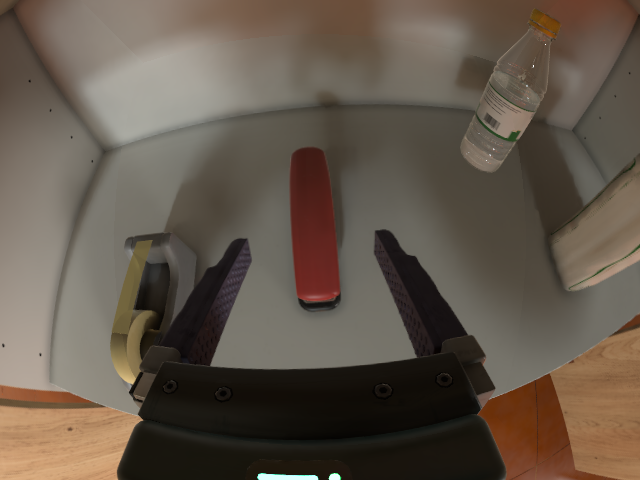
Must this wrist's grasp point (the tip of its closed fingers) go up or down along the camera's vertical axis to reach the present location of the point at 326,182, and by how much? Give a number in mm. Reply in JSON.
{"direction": "up", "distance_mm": 52}

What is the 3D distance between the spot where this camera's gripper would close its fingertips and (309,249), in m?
0.029

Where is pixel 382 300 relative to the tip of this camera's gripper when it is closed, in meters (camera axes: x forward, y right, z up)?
(0.059, 0.062, -0.051)

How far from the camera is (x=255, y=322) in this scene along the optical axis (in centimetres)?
22.2

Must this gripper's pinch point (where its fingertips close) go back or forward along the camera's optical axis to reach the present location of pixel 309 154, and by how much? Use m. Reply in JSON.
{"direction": "forward", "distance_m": 0.061}

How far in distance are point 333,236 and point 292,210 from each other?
39 millimetres

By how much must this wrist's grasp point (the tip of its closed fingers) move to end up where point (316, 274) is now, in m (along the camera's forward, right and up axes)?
(0.025, 0.003, -0.022)

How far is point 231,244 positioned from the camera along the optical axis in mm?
156

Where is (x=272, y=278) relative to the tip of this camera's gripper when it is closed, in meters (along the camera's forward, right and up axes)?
(0.072, -0.039, -0.032)

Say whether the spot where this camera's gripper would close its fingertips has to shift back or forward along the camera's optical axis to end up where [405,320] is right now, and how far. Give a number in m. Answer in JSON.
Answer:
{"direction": "back", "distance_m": 0.064}

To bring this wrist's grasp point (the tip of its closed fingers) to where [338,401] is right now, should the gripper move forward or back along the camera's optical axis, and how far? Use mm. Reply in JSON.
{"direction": "back", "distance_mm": 118}

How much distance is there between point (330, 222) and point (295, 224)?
27 mm

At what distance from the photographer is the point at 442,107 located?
351mm

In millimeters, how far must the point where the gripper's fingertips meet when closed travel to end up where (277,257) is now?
90

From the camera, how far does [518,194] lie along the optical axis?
27.5cm

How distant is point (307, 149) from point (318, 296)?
0.435ft

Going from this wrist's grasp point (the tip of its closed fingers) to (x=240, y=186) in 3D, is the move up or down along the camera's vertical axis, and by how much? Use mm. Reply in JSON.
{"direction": "up", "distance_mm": 66}

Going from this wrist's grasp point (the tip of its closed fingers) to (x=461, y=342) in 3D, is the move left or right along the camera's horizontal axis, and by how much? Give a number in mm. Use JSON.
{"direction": "right", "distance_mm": 51}

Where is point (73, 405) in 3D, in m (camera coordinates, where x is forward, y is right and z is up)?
(0.209, -0.371, -0.249)

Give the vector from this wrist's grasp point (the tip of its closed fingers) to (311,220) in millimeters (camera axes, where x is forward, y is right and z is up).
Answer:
(34, -1, 19)
